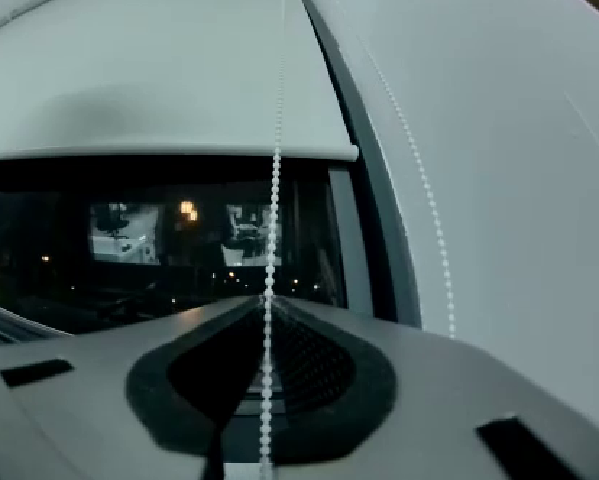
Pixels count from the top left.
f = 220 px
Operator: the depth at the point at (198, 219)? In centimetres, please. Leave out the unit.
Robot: 23
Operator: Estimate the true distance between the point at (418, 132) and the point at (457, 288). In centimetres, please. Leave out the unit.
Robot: 15
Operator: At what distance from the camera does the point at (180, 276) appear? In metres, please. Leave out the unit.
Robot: 0.22
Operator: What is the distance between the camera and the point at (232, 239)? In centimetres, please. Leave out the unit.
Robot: 24
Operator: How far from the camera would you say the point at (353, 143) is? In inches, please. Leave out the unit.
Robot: 11
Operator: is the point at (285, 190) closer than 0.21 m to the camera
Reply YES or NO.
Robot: NO
